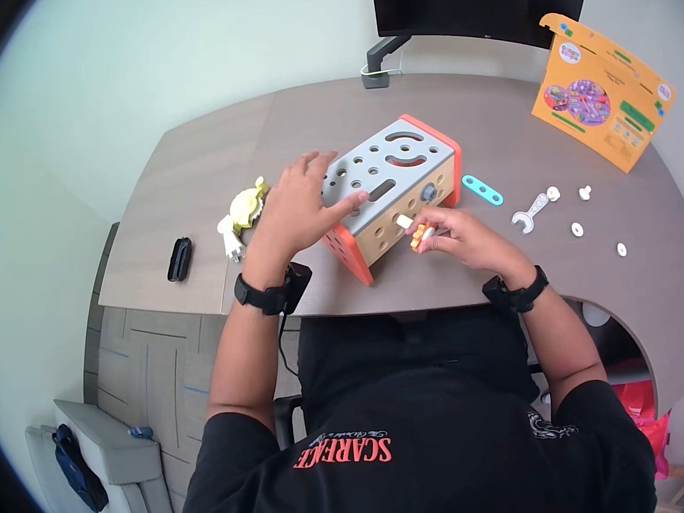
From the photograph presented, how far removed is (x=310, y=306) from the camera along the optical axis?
480mm

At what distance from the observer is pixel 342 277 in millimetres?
505

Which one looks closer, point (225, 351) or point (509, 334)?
point (225, 351)

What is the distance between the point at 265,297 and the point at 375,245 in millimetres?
184

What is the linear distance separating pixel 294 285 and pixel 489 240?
25.9 centimetres

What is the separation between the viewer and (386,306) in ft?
1.529

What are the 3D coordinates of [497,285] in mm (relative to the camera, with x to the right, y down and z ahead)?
(231, 44, 354)

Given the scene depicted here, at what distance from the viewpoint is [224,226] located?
0.554 metres

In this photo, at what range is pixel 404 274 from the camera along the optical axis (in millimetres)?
482

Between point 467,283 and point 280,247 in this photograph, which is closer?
point 280,247

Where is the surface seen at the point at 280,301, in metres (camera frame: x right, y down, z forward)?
(-0.076, 0.055, 0.324)

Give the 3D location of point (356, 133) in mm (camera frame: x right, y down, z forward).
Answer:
(39, -363, 738)

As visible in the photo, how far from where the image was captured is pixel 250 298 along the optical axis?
0.302 m

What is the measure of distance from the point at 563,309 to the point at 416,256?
0.281 meters

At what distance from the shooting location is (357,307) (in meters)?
0.476

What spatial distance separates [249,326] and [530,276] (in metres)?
0.359

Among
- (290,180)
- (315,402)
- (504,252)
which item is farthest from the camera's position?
(315,402)

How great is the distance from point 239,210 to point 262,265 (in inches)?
12.36

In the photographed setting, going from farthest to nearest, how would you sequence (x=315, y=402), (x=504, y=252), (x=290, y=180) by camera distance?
(x=315, y=402) → (x=290, y=180) → (x=504, y=252)

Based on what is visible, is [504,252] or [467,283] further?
[467,283]

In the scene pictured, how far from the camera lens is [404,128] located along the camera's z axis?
0.420 meters

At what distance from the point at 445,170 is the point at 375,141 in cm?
12.6

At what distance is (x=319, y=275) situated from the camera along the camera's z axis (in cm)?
50.7
